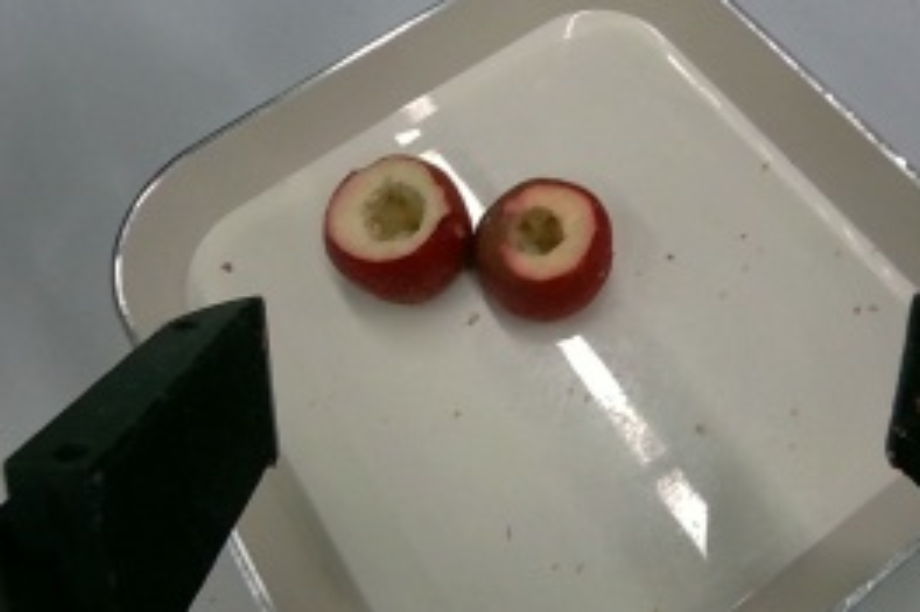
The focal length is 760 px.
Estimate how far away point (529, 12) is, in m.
0.194
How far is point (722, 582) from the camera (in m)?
0.142
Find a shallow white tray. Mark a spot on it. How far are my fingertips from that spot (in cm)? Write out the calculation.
Where the fingertips would meet: pixel (572, 323), depth ≈ 11.2 cm
Shallow white tray: pixel (582, 505), depth ≈ 15.0 cm
Ahead = object depth - fingertip depth = 15.0 - 11.2 = 3.8 cm
Right of the fingertips ≈ 0.5 cm
Down from the fingertips ≈ 3.8 cm
Straight-line distance = √(ahead² + right² + down²) = √(3.8² + 0.5² + 3.8²) = 5.4 cm
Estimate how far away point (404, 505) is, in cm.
15.3
